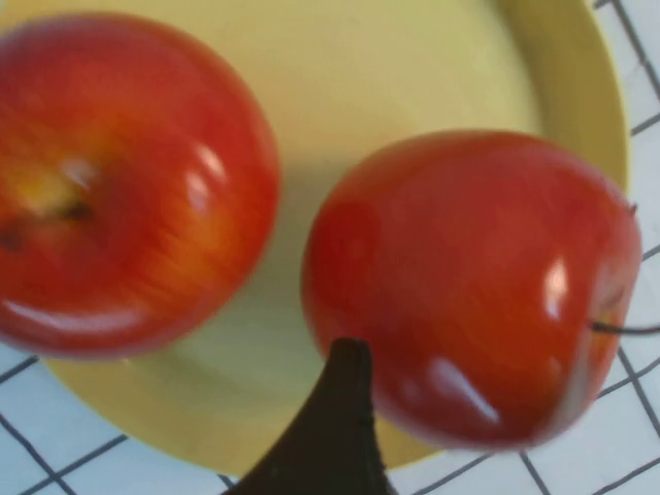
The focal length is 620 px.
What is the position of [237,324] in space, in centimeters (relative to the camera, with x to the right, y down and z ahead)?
(-3.0, 2.3, 21.1)

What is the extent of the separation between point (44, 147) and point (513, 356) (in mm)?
99

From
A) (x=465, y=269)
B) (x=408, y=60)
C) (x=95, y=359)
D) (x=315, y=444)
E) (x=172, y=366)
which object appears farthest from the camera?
(x=172, y=366)

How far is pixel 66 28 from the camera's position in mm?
130

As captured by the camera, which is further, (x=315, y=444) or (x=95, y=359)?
(x=95, y=359)

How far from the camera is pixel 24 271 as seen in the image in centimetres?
13.0

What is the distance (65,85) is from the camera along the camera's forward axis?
12.3cm

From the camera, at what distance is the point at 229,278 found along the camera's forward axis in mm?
142

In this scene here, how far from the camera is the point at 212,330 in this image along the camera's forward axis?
211mm

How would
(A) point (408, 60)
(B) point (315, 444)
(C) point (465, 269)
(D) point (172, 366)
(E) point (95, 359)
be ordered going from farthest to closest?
1. (D) point (172, 366)
2. (A) point (408, 60)
3. (E) point (95, 359)
4. (C) point (465, 269)
5. (B) point (315, 444)

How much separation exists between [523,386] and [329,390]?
0.139ft

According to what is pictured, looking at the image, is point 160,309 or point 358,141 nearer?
point 160,309

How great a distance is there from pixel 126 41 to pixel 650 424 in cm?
21.6

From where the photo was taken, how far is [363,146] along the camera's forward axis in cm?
19.4

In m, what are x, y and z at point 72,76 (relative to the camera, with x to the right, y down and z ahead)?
(-0.050, -0.035, 0.124)

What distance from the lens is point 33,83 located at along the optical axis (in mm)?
123

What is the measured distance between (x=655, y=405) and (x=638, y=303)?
0.137 ft

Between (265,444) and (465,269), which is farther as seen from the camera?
(265,444)

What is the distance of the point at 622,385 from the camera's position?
225 mm

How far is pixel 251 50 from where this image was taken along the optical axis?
0.184 meters

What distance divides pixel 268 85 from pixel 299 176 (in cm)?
2.9

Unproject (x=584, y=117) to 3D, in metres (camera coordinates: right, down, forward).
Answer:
(0.076, -0.041, 0.186)

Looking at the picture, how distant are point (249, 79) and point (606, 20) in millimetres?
108
